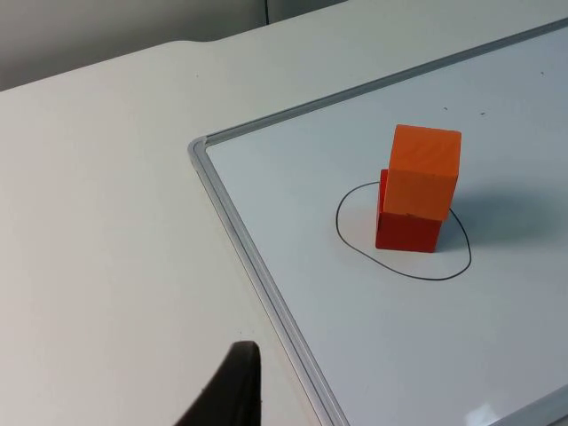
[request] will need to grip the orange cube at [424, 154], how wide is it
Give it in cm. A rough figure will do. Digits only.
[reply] 5
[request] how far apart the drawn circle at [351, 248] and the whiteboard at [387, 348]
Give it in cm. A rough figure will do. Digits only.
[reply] 10
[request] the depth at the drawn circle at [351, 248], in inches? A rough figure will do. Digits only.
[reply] 19
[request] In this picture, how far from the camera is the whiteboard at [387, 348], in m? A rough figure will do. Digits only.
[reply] 0.41
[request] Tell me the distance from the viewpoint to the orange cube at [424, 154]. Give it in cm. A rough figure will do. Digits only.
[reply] 40
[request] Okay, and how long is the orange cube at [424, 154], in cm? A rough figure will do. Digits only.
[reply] 7
